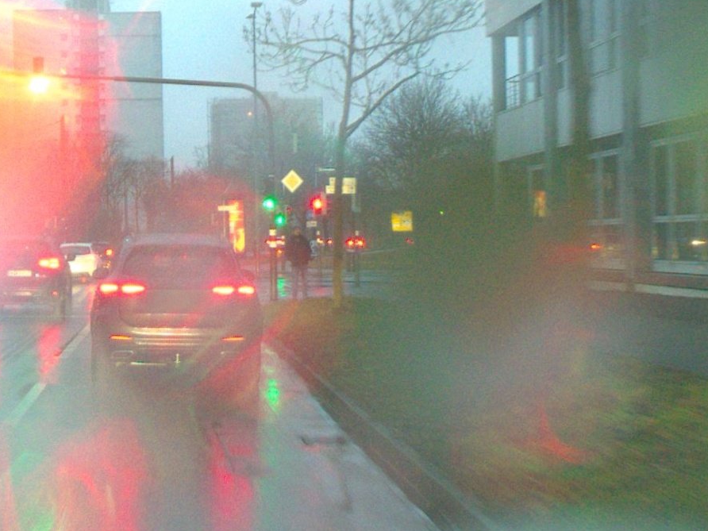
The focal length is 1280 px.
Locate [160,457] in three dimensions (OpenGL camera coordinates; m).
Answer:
(-1.94, -1.84, -12.79)

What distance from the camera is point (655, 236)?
2649 cm

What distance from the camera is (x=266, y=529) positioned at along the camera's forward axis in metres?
12.9

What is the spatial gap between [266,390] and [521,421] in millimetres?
4148

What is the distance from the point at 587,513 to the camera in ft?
21.7

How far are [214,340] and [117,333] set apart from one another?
1001mm

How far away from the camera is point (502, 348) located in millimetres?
13746

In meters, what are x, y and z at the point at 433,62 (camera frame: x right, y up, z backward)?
(1.46, 3.59, -23.89)

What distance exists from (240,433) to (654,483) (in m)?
6.54

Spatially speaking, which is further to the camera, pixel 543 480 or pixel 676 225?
pixel 676 225

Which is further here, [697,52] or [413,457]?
[697,52]

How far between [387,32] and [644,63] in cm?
745

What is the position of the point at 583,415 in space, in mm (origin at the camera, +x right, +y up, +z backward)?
(1593, -999, -9182)

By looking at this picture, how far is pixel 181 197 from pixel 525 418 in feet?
16.2

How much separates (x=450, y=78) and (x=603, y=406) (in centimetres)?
1523

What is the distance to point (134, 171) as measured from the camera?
12.8 m

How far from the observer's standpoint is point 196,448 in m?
12.9

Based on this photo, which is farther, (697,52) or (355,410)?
(697,52)

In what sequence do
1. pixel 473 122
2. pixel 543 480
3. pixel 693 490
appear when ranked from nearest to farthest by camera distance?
pixel 693 490, pixel 543 480, pixel 473 122

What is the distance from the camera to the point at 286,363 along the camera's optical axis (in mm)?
13096

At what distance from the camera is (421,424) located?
397 inches

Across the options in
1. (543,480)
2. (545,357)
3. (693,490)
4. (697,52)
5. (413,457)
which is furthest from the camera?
(697,52)

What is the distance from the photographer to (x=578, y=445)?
8256 millimetres
